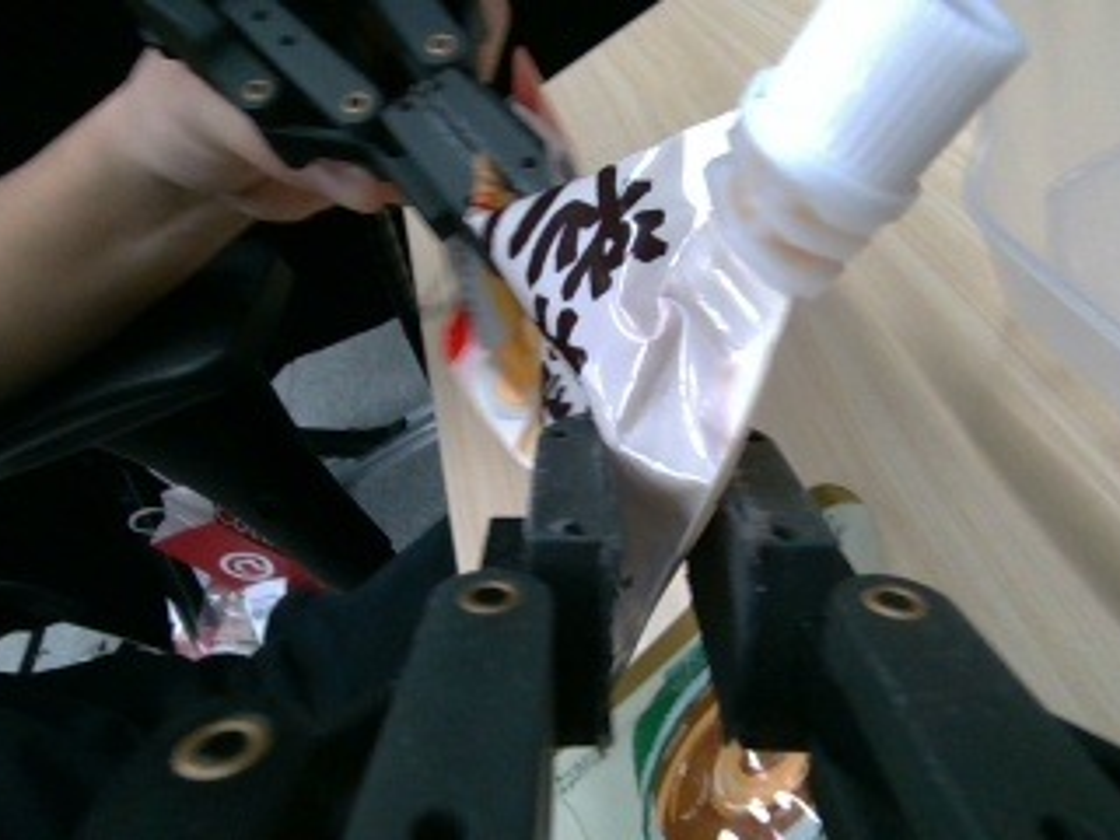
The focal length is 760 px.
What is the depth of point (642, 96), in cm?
38.1
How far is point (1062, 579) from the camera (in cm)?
17.5
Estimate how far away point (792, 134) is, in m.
0.07
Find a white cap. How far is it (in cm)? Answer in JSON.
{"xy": [890, 68], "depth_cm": 6.9}
